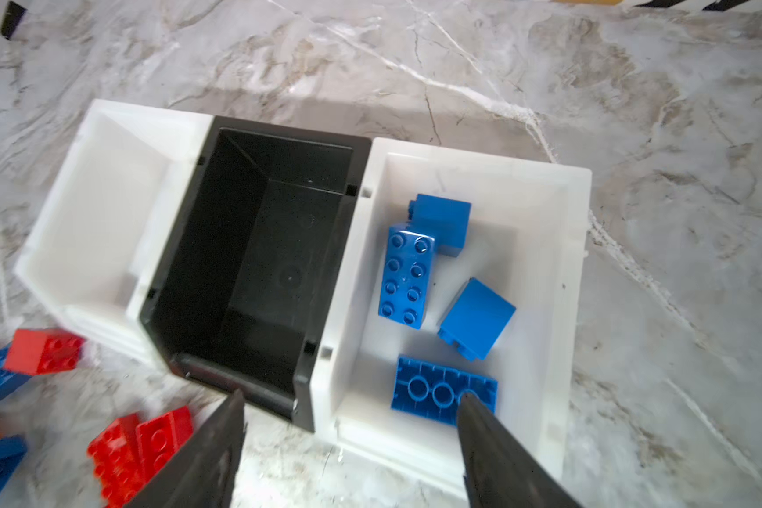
Along the image's vertical axis, the red lego at (46, 349) is displaced from the white bin at (522, 252) in this direction: down.
The horizontal direction the black bin at (239, 296) must move in the image to reach the white bin at (522, 252) is right.
The sideways direction that takes the gripper toward the red lego at (46, 349) is left.
